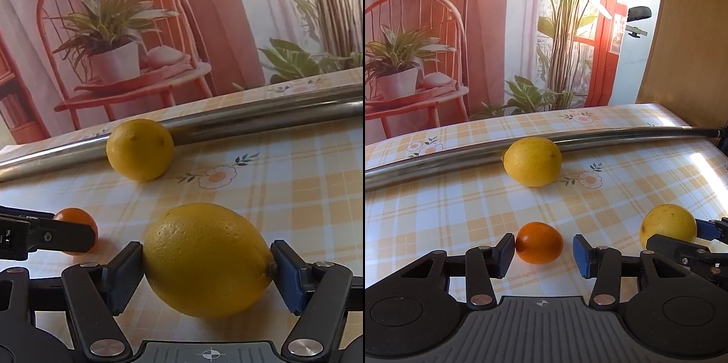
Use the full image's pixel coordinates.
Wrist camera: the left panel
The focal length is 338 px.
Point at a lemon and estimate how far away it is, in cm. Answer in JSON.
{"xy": [207, 259], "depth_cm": 11.8}
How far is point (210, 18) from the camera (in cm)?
65.0
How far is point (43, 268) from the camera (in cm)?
23.7
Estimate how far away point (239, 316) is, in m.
0.157
